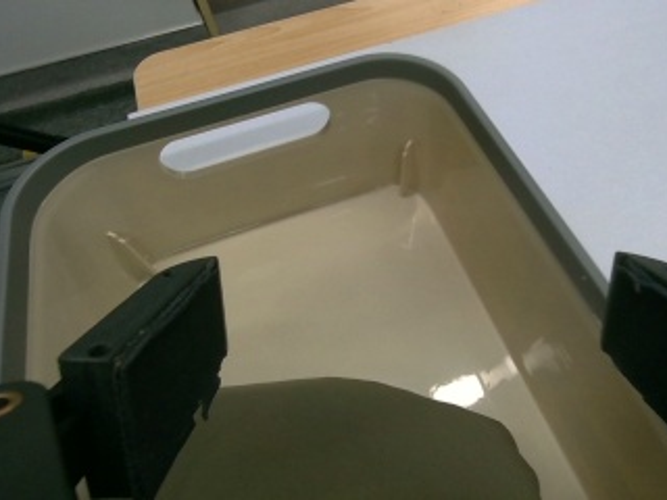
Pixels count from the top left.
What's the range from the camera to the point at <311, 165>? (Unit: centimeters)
The depth is 24.7cm.
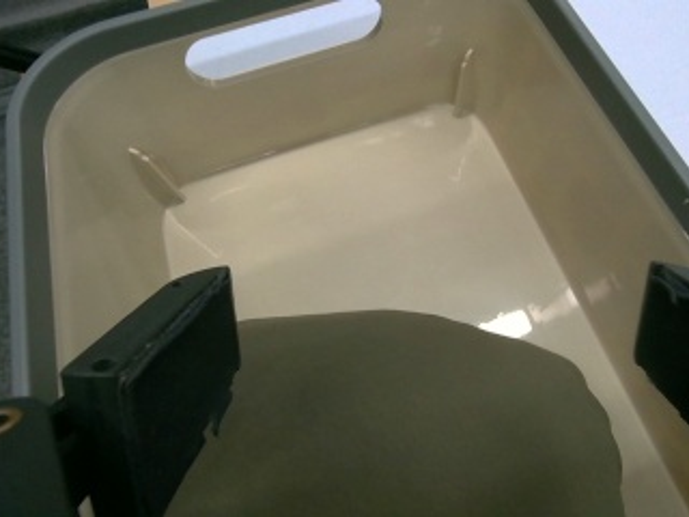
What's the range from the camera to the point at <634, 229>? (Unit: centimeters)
The depth is 15.2cm.
